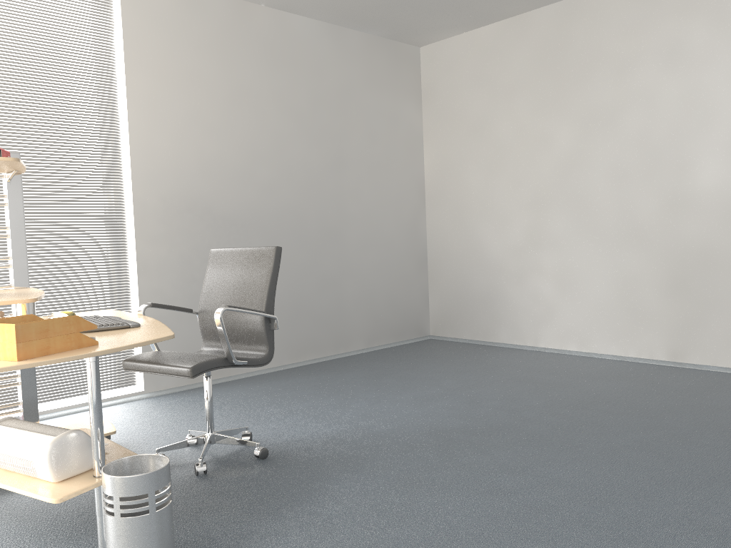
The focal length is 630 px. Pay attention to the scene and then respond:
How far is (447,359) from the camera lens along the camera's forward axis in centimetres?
545

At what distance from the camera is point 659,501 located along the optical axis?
2.46 metres

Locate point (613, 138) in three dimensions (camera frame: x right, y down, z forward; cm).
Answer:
(199, -108, 507)

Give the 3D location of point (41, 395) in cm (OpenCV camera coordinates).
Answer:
(-210, 79, 409)

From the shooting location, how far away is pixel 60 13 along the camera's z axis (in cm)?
415

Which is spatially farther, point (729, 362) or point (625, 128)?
point (625, 128)

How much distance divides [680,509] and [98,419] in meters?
2.15

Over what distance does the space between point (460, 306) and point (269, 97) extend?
2718 mm

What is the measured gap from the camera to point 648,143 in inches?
192

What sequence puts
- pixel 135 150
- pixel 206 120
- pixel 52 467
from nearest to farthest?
pixel 52 467 < pixel 135 150 < pixel 206 120

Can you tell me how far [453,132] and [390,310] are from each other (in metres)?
1.86

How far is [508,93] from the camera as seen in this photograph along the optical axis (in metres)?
5.74

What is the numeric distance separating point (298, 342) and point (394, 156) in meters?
2.09

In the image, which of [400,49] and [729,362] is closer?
[729,362]

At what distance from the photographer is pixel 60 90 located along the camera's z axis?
13.6 feet

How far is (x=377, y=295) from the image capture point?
20.0 ft

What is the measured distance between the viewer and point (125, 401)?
14.4ft

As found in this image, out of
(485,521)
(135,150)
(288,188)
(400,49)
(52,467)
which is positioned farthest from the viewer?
(400,49)

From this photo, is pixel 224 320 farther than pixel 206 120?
No

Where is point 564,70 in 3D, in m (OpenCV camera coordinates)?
(1.67, -1.72, 5.33)

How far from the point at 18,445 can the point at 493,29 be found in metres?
5.18

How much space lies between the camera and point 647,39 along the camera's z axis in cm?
483

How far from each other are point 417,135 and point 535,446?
13.2 feet
